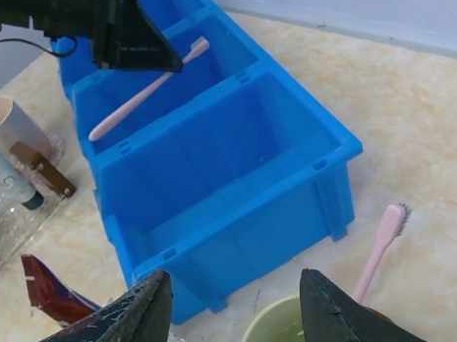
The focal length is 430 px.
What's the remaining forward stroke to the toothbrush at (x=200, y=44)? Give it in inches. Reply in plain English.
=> Projected onto the approach axis, the distance from the fingertips to the toothbrush at (x=200, y=44) comes to 16.6 inches.
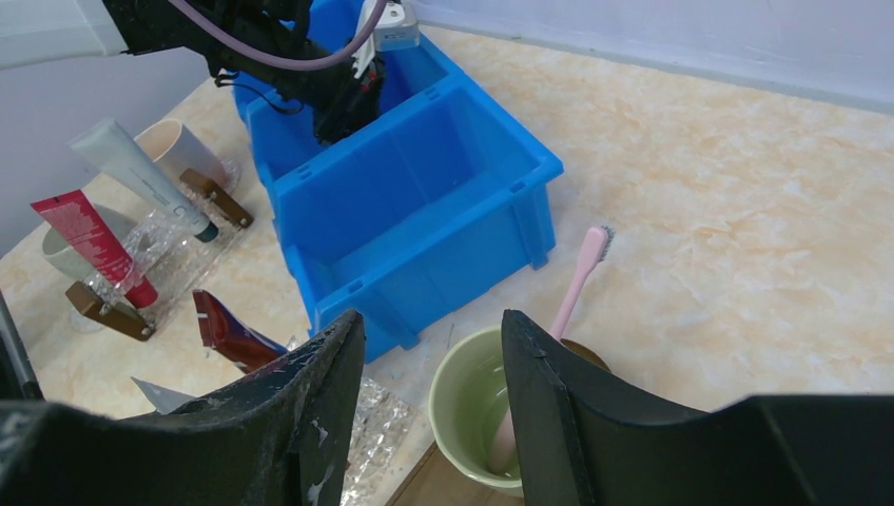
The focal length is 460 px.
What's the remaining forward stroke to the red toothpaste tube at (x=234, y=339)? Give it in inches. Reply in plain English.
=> Projected onto the approach axis, the distance from the fingertips to the red toothpaste tube at (x=234, y=339) comes to 2.1 inches.
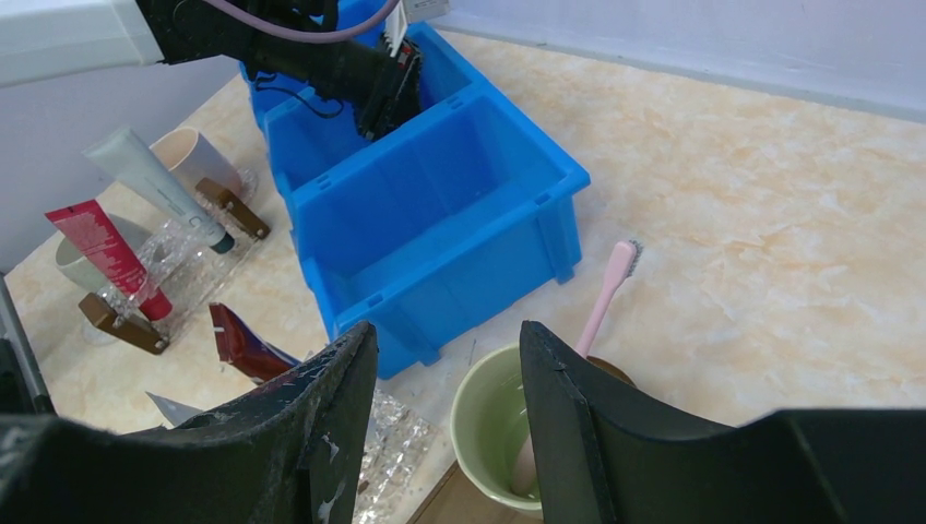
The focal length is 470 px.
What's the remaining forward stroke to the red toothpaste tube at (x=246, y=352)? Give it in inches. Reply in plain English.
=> Projected onto the approach axis, the distance from the fingertips to the red toothpaste tube at (x=246, y=352) comes to 2.1 inches.
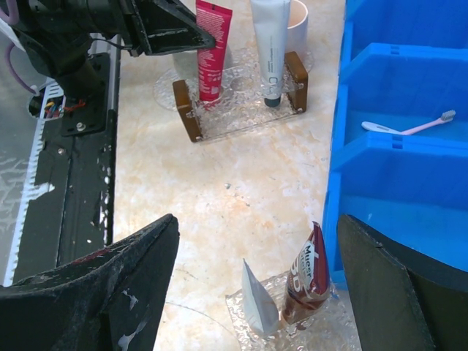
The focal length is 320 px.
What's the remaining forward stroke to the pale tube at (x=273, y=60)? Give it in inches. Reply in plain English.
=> Projected onto the approach axis, the distance from the fingertips to the pale tube at (x=273, y=60) comes to 12.5 inches.
